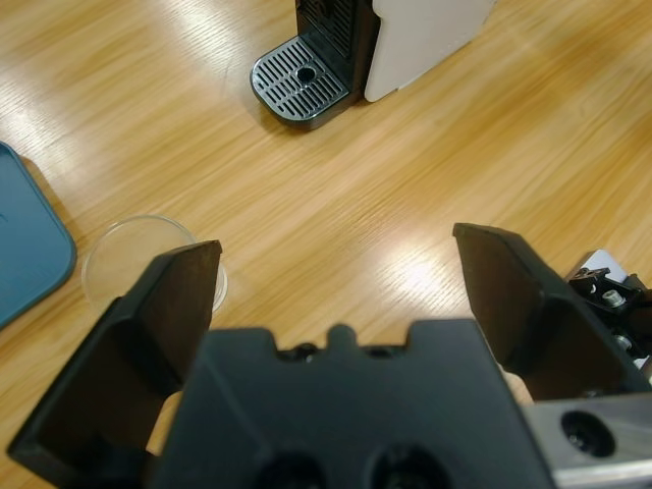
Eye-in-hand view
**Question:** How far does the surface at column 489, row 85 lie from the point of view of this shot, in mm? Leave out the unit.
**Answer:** 351

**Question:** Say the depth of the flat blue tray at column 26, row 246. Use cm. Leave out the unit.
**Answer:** 26.5

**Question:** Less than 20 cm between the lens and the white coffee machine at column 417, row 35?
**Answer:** No

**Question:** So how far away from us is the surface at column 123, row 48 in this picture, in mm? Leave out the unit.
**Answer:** 315

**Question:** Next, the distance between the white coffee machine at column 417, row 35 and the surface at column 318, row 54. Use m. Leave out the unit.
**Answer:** 0.096

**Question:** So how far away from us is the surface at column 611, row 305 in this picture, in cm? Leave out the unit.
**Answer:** 27.1

